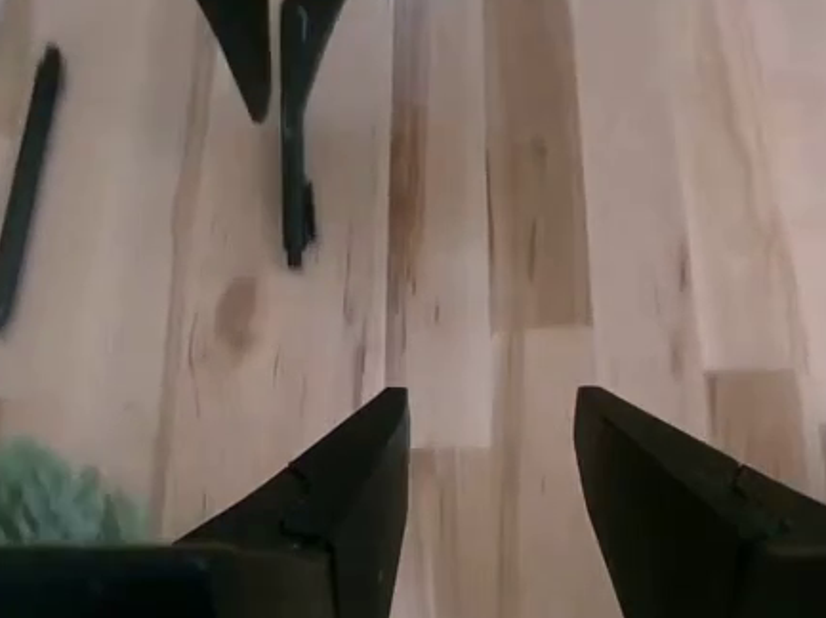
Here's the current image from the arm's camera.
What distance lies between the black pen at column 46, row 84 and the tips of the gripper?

about 12.3 inches

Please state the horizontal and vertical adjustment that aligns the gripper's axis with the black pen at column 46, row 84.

left by 8.2 inches, up by 2.0 inches

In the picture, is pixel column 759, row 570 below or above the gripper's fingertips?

below

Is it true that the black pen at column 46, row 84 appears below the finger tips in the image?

no

